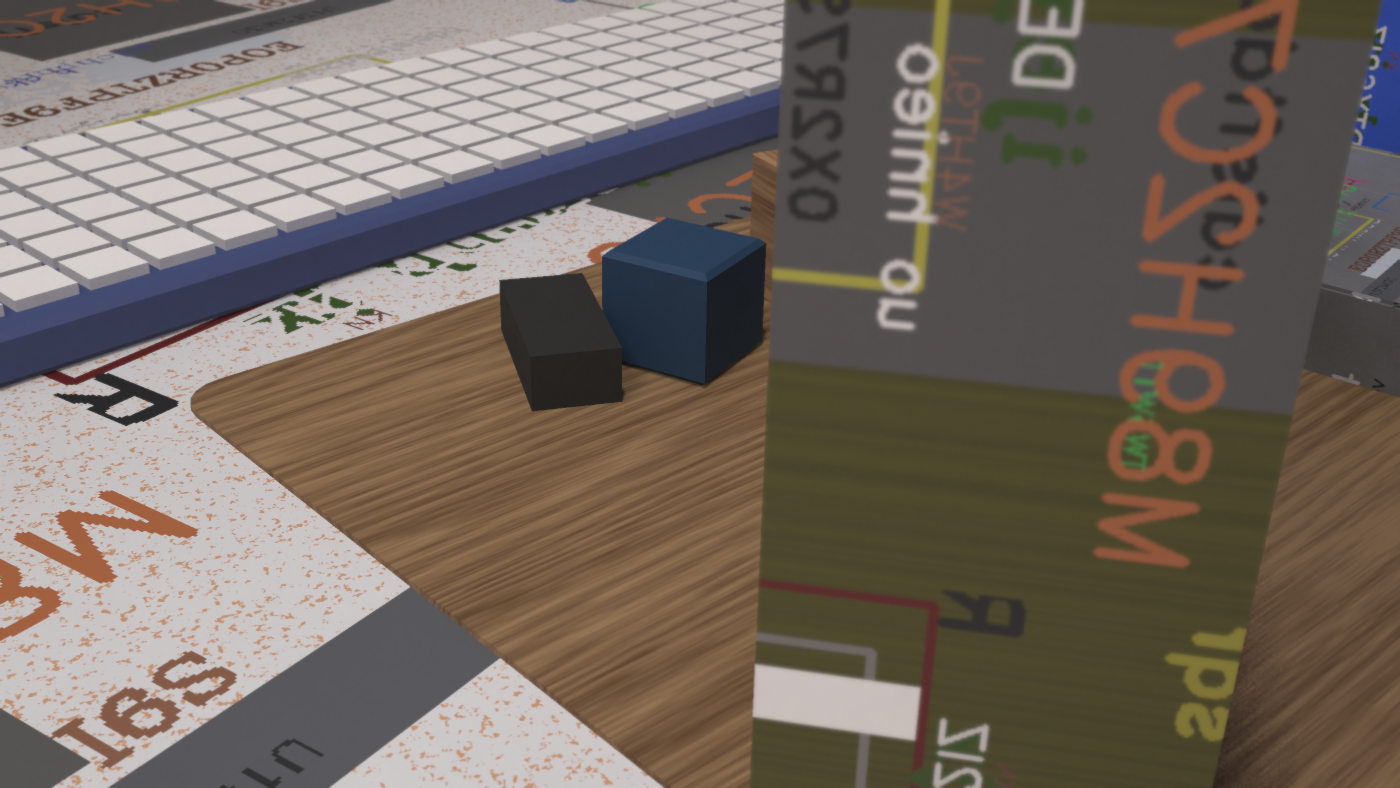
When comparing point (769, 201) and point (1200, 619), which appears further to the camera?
point (769, 201)

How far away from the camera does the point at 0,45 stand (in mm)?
645

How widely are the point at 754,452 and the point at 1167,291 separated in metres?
0.19

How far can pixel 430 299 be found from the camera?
423mm

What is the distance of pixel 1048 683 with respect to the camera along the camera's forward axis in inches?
7.39

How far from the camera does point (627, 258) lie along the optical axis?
37.3cm

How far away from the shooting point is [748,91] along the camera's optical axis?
551mm

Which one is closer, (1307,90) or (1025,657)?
(1307,90)

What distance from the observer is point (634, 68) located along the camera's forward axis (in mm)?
570

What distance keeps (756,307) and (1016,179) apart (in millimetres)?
229

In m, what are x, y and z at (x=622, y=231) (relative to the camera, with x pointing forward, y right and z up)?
(0.471, -0.023, 0.049)

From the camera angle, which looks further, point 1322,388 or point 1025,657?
point 1322,388

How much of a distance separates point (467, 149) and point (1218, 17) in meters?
0.36

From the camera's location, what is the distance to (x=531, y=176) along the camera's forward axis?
0.47 meters

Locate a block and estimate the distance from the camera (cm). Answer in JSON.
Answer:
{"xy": [685, 298], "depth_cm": 36.8}

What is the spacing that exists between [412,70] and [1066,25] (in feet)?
1.44

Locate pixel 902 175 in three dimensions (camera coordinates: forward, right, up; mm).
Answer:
(164, 21, 23)

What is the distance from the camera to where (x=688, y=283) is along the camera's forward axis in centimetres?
36.6
